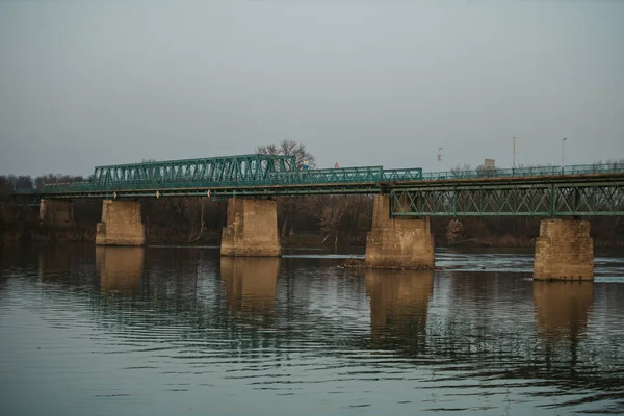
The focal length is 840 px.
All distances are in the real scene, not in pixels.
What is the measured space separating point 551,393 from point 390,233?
50.1 m

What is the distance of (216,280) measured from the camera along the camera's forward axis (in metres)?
60.8

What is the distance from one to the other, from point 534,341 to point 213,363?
13410mm

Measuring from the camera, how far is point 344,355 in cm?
2898

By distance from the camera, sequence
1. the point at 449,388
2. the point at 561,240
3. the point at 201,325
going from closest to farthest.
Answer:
the point at 449,388 → the point at 201,325 → the point at 561,240

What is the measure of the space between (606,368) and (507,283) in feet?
112

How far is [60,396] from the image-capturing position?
21891 millimetres

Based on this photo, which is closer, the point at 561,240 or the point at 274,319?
the point at 274,319

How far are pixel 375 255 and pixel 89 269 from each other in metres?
24.5

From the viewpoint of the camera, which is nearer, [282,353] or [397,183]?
[282,353]

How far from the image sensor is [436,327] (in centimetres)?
3691

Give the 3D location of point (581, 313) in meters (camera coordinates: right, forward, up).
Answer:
(13.81, 42.84, -5.40)

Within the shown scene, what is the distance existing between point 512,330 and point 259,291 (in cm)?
2013

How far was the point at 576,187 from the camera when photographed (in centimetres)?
6188

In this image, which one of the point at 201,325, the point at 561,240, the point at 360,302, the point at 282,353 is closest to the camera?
the point at 282,353

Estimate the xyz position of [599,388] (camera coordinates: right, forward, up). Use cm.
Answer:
(833, 2425, -522)

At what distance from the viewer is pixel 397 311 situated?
42594 mm

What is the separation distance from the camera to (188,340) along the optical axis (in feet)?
103

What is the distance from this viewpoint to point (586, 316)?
41.6 meters

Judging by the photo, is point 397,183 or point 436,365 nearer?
point 436,365

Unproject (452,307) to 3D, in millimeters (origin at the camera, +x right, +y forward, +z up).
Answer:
(7587, 45094, -5347)

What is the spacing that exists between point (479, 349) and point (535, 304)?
17512 millimetres

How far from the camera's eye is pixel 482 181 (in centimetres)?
6775
